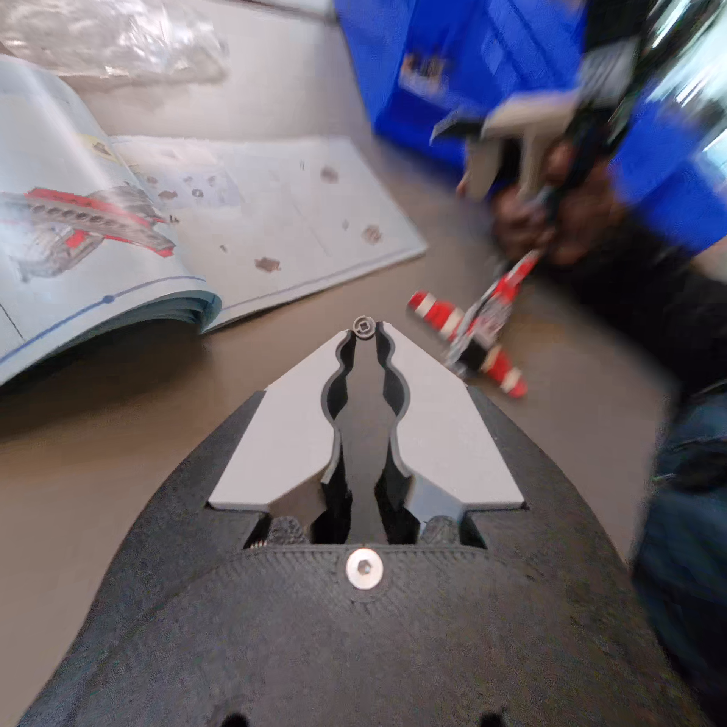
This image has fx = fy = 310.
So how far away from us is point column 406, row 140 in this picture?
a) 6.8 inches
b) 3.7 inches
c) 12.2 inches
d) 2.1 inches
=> c) 12.2 inches
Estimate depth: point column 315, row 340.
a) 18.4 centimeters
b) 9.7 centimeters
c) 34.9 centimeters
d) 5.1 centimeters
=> a) 18.4 centimeters
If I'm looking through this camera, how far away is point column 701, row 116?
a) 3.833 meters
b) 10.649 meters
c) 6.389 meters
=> a) 3.833 meters
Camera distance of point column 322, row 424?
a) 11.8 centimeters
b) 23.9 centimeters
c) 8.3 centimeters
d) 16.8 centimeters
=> c) 8.3 centimeters
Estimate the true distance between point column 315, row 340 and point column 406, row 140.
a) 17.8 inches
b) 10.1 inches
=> b) 10.1 inches
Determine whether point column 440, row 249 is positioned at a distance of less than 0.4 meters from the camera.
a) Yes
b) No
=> a) Yes
